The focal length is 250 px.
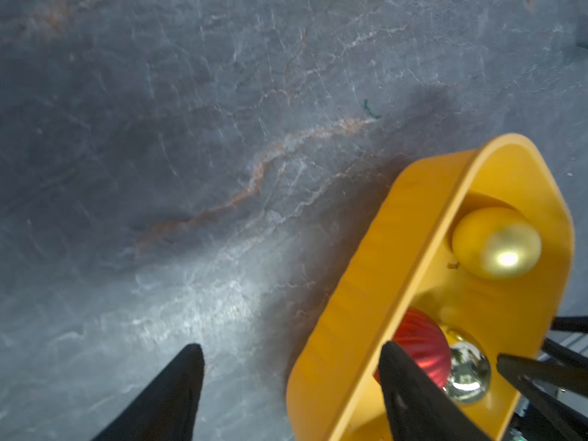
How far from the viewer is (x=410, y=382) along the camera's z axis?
0.074 meters

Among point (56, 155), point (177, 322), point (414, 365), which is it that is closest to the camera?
point (414, 365)

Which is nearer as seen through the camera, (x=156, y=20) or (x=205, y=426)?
(x=156, y=20)

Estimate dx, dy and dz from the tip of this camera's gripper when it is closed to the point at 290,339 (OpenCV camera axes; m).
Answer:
(0.000, 0.031, 0.085)

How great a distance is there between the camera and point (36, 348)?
0.119 m

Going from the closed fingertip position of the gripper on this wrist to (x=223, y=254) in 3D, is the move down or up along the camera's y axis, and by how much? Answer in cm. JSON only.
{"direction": "up", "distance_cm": 3.0}

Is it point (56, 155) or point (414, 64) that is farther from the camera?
point (414, 64)

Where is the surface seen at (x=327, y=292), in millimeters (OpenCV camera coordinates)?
(25, 51, 189)

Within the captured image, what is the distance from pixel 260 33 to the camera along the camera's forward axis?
143 mm

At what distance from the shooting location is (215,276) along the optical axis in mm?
151

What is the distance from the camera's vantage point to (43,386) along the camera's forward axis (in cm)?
12.2

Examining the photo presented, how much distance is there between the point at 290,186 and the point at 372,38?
0.115 meters

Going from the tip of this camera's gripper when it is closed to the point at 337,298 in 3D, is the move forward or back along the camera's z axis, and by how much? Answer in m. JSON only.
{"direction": "forward", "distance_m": 0.075}

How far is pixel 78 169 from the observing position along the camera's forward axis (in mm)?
116

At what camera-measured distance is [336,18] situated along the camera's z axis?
16.2cm

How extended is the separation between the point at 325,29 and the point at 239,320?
0.610 feet

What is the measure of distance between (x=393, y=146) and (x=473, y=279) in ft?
0.465

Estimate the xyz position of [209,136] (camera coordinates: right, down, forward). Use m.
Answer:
(-0.048, -0.045, 0.139)

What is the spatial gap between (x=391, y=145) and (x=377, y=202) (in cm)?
4.3

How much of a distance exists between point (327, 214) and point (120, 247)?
128 millimetres

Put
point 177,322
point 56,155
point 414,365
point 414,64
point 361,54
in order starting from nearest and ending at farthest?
point 414,365 < point 56,155 < point 177,322 < point 361,54 < point 414,64

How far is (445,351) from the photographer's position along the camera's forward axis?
169 mm

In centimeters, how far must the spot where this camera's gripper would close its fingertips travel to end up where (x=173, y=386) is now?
4.0

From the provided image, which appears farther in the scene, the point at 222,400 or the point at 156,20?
the point at 222,400

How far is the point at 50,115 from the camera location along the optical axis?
109 mm

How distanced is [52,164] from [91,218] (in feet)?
0.092

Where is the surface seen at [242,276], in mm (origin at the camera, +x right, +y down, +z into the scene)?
(-33, 34, 159)
